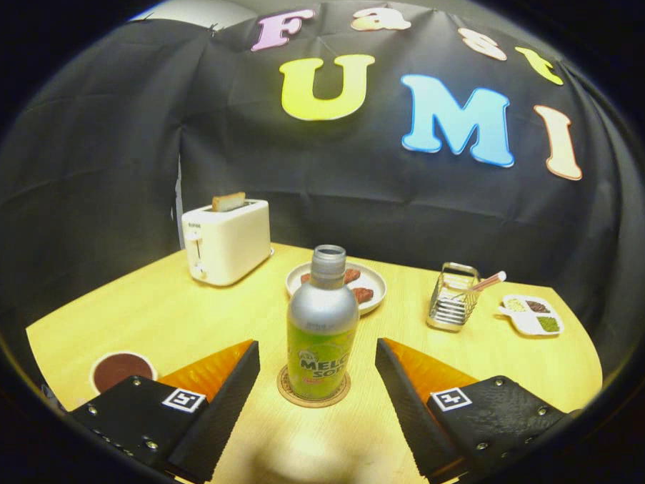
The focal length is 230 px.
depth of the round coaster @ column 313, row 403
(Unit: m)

0.201 metres.

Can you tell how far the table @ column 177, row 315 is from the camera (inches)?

13.3 inches.

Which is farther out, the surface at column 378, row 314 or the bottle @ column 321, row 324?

The surface at column 378, row 314.

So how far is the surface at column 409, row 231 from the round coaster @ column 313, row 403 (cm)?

55.3 centimetres.

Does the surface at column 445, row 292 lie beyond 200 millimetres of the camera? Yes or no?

Yes.

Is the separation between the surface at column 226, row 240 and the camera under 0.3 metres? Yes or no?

No.

